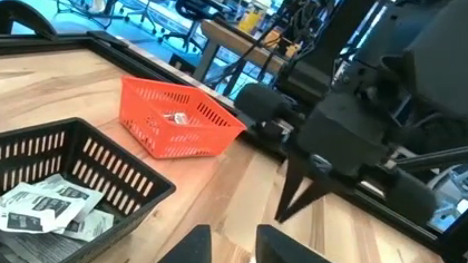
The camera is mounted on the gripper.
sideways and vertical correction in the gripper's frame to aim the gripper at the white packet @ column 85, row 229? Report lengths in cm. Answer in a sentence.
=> The sideways and vertical offset from the gripper's axis to the white packet @ column 85, row 229 is 10.4 centimetres to the left and 7.8 centimetres down.
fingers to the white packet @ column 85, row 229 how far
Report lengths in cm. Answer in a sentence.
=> The Euclidean distance from the gripper fingertips to the white packet @ column 85, row 229 is 20.5 centimetres.
